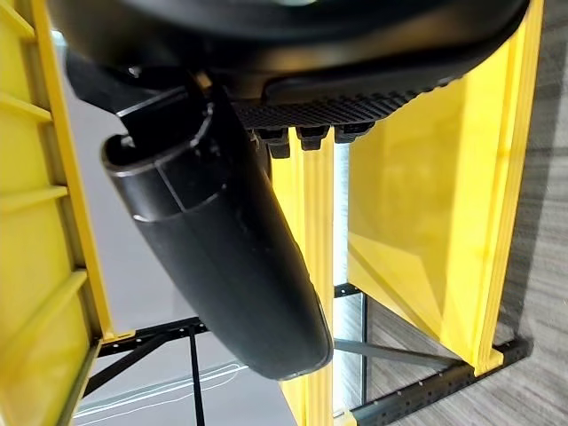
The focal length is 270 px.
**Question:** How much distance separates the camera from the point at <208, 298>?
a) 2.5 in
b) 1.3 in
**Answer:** a) 2.5 in

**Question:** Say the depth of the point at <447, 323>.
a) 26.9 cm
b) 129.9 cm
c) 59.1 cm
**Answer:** c) 59.1 cm

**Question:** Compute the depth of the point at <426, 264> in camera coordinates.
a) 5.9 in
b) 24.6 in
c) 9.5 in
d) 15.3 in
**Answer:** b) 24.6 in

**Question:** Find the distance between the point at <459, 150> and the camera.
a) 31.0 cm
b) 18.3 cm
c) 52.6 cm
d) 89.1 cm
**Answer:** c) 52.6 cm

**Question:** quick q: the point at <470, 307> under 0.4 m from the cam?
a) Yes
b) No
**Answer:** b) No

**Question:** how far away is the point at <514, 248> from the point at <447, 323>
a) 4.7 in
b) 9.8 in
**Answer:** b) 9.8 in

